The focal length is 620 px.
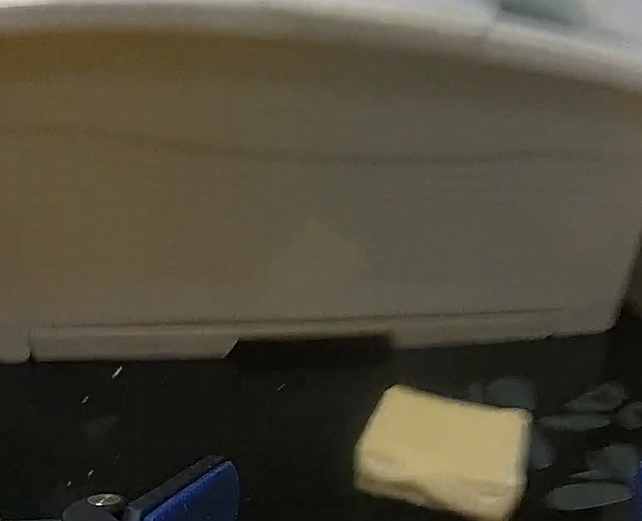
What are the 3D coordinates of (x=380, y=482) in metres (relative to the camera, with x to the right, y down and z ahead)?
(0.018, 0.071, 0.188)

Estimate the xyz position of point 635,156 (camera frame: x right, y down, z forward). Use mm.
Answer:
(161, -58, 289)

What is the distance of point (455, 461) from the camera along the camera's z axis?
184 millimetres

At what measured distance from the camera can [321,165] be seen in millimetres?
257

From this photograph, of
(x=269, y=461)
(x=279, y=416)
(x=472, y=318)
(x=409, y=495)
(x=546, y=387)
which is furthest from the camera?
(x=472, y=318)

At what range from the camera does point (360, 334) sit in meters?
0.296

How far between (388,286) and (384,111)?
85 mm

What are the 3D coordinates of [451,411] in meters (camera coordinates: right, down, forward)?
(0.046, 0.054, 0.213)

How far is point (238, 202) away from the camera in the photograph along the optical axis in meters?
0.257

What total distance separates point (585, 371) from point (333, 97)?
18.2 cm

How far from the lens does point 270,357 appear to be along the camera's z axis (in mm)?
283

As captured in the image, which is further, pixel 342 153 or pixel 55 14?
pixel 342 153

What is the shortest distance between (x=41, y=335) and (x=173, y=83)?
12.5cm

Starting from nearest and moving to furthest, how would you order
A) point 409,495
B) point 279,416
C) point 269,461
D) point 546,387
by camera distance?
point 409,495, point 269,461, point 279,416, point 546,387

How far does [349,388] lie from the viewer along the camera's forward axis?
262 millimetres

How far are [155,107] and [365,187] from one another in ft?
0.315

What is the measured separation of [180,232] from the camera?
0.843 feet

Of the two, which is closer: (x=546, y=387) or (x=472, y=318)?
(x=546, y=387)

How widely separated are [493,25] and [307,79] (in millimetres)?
75

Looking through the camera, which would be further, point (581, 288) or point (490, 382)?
point (581, 288)

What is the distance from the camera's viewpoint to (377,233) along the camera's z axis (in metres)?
0.278

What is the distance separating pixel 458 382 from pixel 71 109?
0.204 meters

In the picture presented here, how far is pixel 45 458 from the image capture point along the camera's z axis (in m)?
0.202
